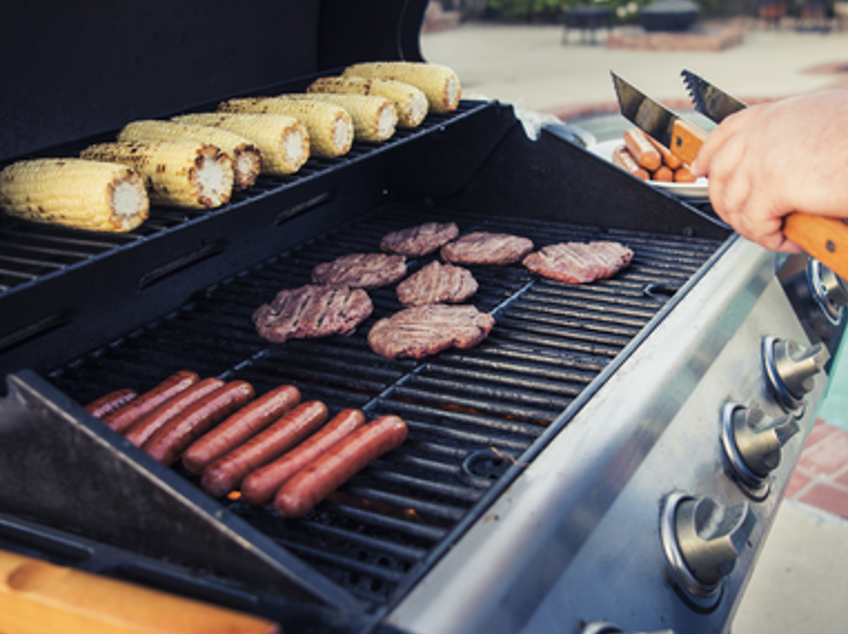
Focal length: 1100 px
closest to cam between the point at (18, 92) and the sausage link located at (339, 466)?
the sausage link located at (339, 466)
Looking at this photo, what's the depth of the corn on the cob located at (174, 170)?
106.2 cm
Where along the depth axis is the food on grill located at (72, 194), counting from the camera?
100.0 cm
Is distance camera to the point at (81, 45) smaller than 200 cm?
yes
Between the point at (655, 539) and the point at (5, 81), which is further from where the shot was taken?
the point at (5, 81)
